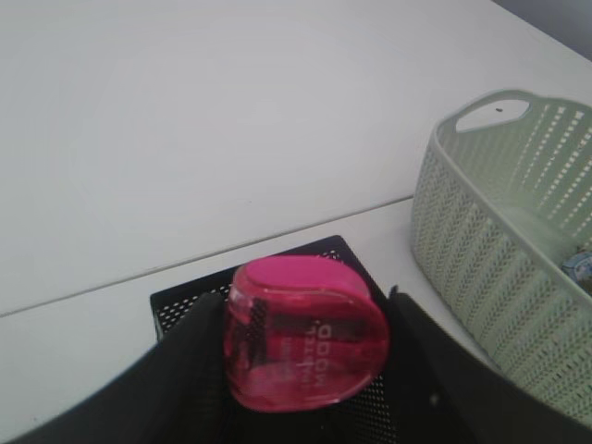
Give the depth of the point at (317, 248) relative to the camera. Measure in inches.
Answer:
About 6.5 in.
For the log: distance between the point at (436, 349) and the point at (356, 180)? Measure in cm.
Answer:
About 27.4 cm.
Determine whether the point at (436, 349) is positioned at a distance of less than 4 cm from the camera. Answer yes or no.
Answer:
No.
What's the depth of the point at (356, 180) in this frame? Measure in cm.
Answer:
About 35.9 cm.
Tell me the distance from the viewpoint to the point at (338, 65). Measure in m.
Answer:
About 0.489 m.
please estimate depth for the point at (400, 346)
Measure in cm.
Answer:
About 10.1 cm.
